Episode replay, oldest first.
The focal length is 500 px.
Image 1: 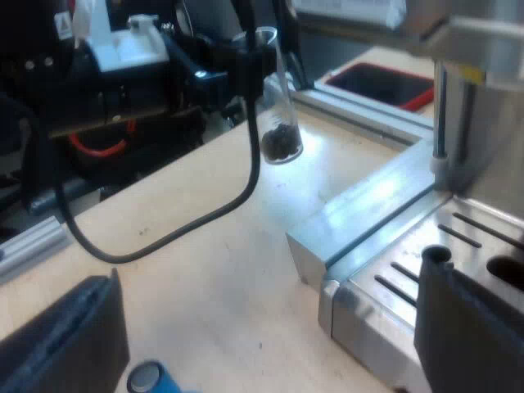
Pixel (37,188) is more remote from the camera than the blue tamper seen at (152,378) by 0.863 m.
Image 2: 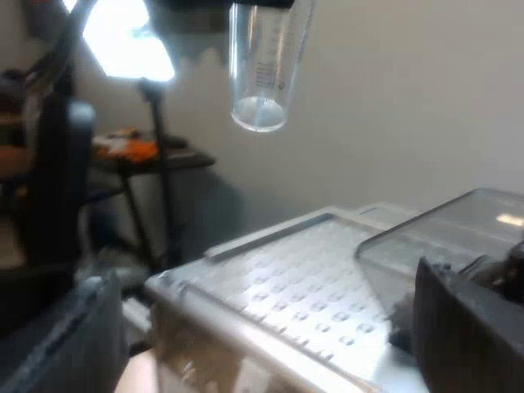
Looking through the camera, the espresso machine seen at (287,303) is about 0.337 m away.
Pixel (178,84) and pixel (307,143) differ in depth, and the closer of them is pixel (307,143).
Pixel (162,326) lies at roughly 0.364 m from the camera.
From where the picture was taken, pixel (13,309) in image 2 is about 1.143 m away.
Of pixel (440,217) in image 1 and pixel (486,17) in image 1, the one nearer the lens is pixel (486,17) in image 1.
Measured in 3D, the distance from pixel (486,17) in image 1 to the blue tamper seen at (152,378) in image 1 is 0.252 m.
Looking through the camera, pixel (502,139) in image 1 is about 0.311 m away.
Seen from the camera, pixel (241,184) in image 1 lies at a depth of 0.556 m.
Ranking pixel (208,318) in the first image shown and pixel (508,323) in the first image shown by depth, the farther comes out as pixel (208,318) in the first image shown.
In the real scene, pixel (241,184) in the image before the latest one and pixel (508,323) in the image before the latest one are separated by 0.483 m, point to point.
